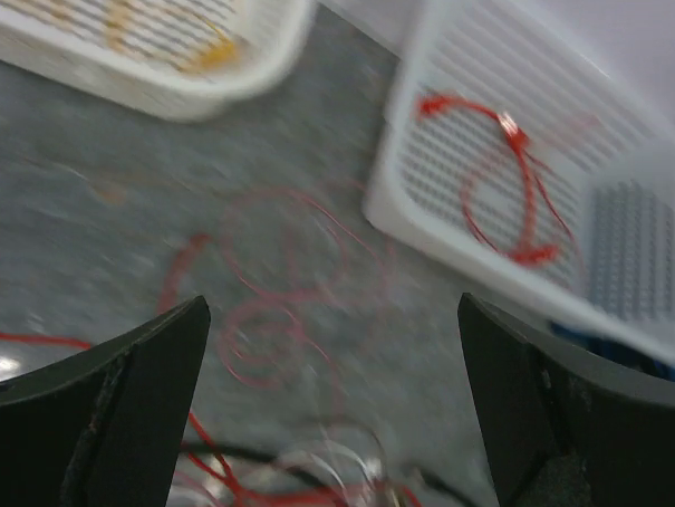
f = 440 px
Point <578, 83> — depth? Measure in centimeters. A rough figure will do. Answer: 45 centimeters.
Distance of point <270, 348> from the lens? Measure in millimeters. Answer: 328 millimeters.
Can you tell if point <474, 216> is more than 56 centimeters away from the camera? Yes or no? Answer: No.
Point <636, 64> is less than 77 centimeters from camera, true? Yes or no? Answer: Yes.
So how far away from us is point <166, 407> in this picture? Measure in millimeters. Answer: 113 millimeters.
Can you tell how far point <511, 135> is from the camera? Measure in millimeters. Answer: 489 millimeters.
